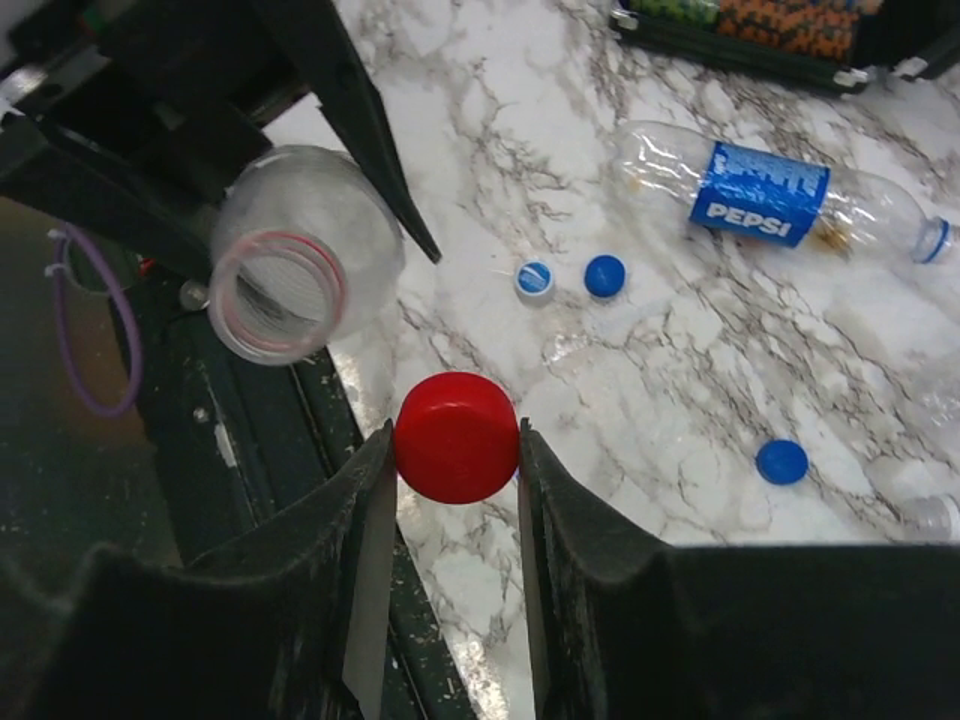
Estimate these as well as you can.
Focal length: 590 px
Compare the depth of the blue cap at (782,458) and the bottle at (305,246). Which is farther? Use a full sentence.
Ranking the blue cap at (782,458) and the bottle at (305,246) by depth, the farther comes out as the blue cap.

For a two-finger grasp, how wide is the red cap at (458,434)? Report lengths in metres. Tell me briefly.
The red cap at (458,434) is roughly 0.029 metres across.

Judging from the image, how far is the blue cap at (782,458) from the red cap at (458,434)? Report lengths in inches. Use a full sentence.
The distance from the blue cap at (782,458) to the red cap at (458,434) is 12.8 inches.

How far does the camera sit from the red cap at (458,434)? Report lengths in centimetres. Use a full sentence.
The red cap at (458,434) appears at a camera distance of 13.6 centimetres.

